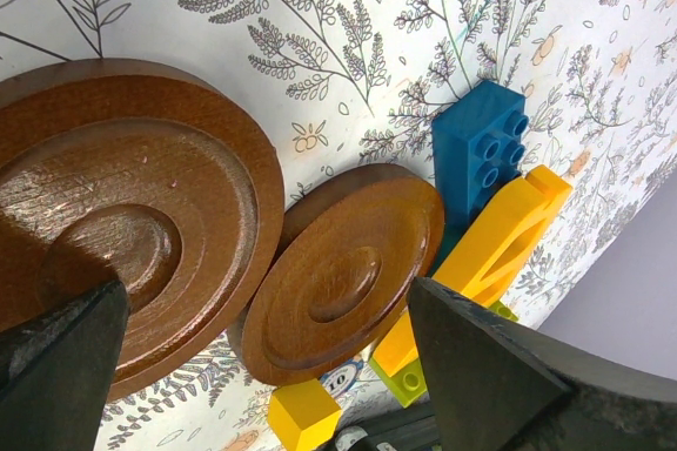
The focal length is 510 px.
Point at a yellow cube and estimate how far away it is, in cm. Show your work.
Location: (302, 415)
Edges: (274, 433), (330, 396)
Size in the image = √((330 − 274)² + (433 − 396)²) = 67 px
Physical size ≈ 3.4 cm
Distance from the camera = focal length × physical size / size in the image = 510 × 3.4 / 67 = 25.9 cm
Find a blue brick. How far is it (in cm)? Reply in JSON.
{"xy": [480, 127], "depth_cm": 19.3}
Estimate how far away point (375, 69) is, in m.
0.167
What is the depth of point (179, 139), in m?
0.127
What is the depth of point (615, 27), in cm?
24.6
